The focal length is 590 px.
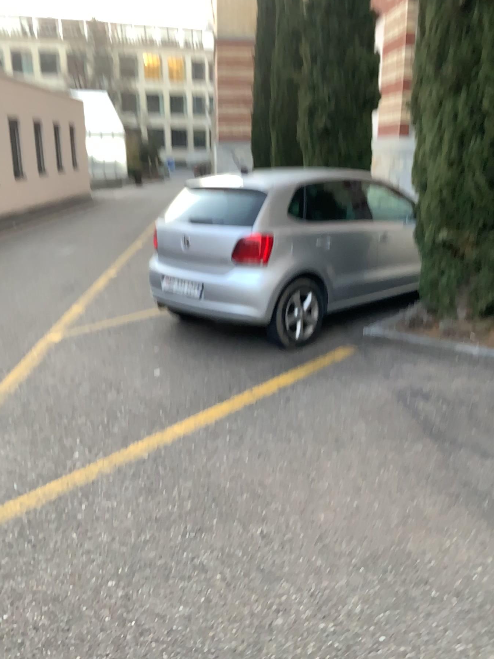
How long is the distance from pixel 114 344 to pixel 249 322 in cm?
108

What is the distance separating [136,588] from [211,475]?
2.69 ft

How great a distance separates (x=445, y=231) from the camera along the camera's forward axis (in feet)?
15.6

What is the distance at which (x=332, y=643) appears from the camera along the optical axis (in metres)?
1.90

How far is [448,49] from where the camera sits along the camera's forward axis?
14.1 ft

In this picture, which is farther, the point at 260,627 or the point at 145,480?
the point at 145,480

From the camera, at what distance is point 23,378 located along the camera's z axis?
170 inches

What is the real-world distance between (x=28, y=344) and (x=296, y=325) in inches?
85.0

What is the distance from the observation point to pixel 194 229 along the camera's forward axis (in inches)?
190

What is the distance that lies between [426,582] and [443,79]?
3.65 metres

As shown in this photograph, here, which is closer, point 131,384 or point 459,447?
point 459,447

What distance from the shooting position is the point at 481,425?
3.35m

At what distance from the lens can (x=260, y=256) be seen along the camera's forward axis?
182 inches

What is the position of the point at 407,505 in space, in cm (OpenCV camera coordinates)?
(73, 80, 268)

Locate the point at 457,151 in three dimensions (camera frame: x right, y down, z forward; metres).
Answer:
(1.60, -1.36, 4.47)

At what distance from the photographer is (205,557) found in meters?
2.38

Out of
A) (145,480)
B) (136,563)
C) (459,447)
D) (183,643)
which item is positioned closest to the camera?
(183,643)

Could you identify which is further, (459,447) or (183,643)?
(459,447)

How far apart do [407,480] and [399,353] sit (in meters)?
1.66

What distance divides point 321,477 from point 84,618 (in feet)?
4.24

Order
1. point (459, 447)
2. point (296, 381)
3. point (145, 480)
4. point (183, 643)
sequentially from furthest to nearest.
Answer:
point (296, 381)
point (459, 447)
point (145, 480)
point (183, 643)

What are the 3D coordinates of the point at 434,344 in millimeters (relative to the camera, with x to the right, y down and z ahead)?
(1408, 117, 4414)

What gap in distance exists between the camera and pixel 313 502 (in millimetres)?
2723
